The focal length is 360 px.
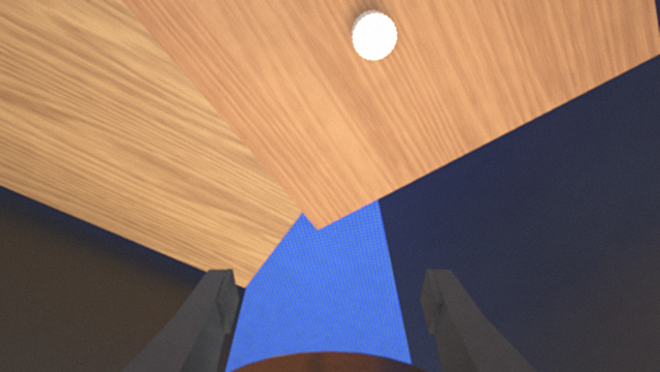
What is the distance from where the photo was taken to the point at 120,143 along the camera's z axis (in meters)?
0.44

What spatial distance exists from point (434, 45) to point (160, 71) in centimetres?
29.8

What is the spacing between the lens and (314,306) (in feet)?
5.64

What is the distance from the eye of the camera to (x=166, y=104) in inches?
16.34

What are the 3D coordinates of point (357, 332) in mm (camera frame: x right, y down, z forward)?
(138, 739, 1824)

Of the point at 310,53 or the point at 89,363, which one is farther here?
the point at 89,363

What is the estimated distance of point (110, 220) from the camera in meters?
0.50

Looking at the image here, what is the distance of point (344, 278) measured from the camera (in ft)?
5.31

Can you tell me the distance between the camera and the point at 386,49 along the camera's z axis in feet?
1.17

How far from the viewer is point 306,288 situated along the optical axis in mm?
1654

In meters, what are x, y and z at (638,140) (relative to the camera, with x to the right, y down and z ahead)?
(0.438, -0.065, 0.511)

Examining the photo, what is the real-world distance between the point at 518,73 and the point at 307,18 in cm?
23.7

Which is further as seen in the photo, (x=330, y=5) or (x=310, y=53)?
(x=310, y=53)

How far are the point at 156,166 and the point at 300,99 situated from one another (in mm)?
207

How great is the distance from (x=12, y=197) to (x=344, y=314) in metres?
1.48

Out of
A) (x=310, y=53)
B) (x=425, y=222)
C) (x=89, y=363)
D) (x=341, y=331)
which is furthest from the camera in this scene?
(x=341, y=331)

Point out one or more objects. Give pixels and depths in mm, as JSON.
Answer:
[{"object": "cap", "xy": [373, 34], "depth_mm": 349}]

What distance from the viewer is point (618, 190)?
502 mm
